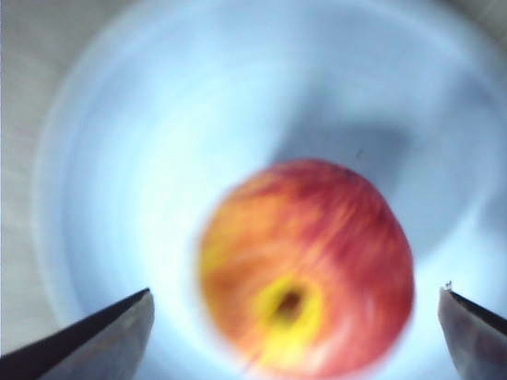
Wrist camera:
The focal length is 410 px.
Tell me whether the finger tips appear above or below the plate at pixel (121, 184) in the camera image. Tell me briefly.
The finger tips appear below the plate at pixel (121, 184) in the camera image.
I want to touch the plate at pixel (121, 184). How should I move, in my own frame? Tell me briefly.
Shift 8.1cm to the left, 1.9cm up and 6.6cm forward.
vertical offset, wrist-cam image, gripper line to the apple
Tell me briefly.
Should be 1.1cm up.
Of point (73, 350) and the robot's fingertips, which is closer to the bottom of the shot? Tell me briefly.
Point (73, 350) is nearer the bottom of the shot than the robot's fingertips.
